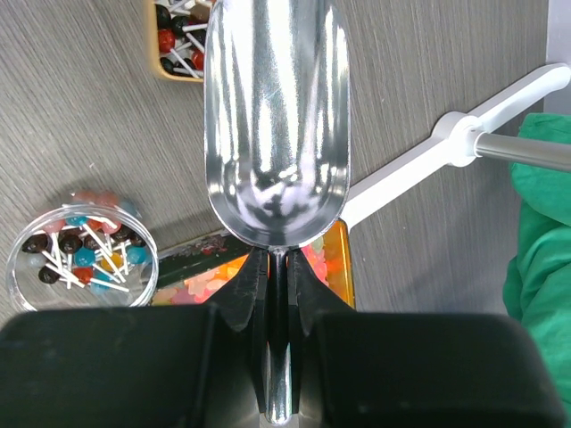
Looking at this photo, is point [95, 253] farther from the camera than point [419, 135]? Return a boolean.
false
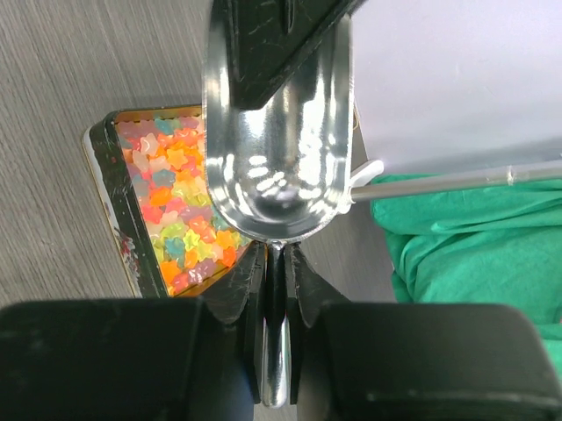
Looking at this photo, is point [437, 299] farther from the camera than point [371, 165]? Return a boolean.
false
